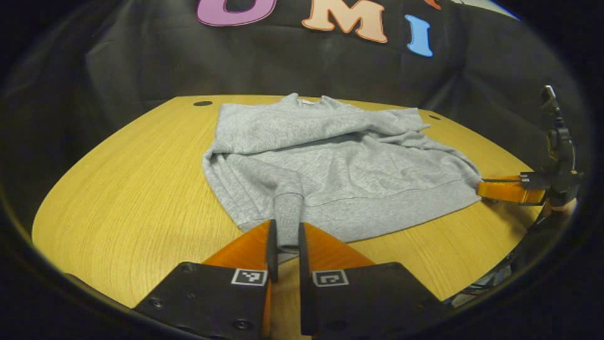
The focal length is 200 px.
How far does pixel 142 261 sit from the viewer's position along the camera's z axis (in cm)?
9.7

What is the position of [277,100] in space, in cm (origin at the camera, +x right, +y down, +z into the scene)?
(-7.4, -23.6, 56.9)

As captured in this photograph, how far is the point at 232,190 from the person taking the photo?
7.10 inches

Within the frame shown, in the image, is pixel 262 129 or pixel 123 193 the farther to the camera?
pixel 262 129

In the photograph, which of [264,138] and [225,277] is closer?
[225,277]

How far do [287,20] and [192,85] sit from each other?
39.4cm

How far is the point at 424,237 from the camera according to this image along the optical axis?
14.8 cm

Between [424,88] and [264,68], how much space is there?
2.162ft

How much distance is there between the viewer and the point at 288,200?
16.2 cm

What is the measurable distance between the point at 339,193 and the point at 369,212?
1.40 inches

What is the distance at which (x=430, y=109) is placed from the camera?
0.72 metres

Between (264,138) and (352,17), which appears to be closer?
(264,138)

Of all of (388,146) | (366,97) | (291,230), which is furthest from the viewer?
(366,97)

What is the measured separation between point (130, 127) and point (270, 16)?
532mm

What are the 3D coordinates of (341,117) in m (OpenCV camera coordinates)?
(0.063, -0.093, 0.305)

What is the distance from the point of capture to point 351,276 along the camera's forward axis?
72 mm

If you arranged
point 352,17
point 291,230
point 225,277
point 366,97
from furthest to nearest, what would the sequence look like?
point 366,97 > point 352,17 > point 291,230 > point 225,277

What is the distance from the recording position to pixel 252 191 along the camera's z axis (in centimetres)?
18.3

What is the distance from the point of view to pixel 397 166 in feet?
0.81

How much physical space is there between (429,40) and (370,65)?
336mm

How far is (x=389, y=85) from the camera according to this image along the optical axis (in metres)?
0.69

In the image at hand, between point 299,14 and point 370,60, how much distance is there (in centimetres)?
32.6

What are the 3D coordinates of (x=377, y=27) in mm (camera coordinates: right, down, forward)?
(294, -585, 523)
